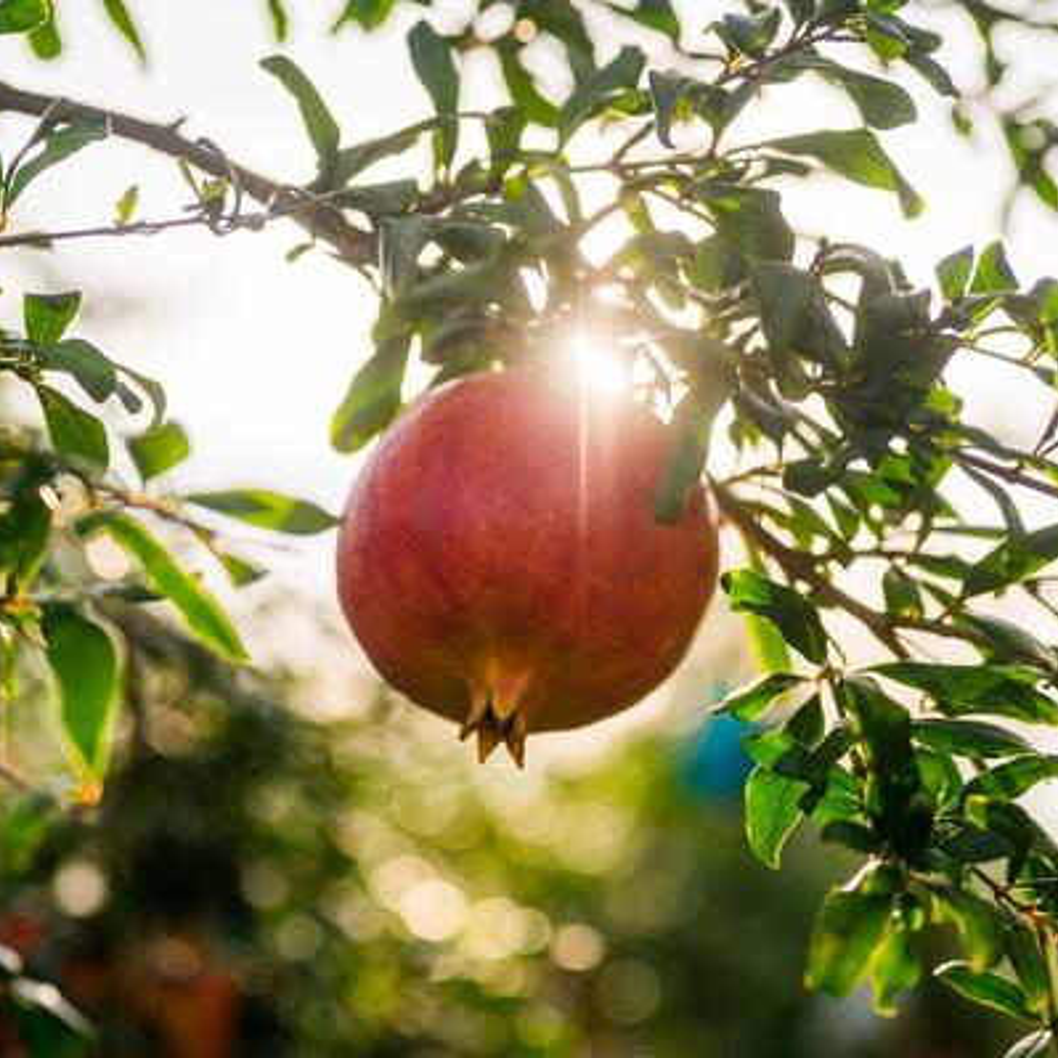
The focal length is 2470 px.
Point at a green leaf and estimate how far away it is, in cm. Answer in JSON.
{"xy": [977, 690], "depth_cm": 58.7}
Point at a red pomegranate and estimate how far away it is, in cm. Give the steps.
Location: (523, 558)
Edge pixels: (393, 425), (653, 688)
Size in the image = √((653 − 393)² + (688 − 425)²) = 370 px
Actual size ≈ 8.7 cm
Distance from the camera = focal length × actual size ÷ size in the image = 2470 × 8.7 ÷ 370 = 58.1 cm
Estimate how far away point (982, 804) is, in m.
0.57
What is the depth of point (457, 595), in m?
0.57
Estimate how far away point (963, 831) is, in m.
0.58
